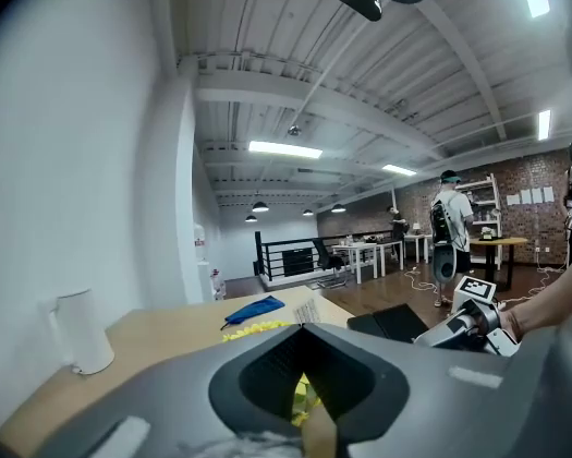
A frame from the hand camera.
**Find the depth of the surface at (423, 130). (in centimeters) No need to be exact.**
248 centimeters

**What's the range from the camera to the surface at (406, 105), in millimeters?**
1913 millimeters

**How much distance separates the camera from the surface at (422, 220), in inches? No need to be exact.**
154 inches

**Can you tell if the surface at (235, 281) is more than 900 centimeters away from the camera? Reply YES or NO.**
NO

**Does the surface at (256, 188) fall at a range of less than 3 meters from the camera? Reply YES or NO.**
NO

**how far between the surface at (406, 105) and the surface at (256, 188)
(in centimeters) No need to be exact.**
423 centimeters

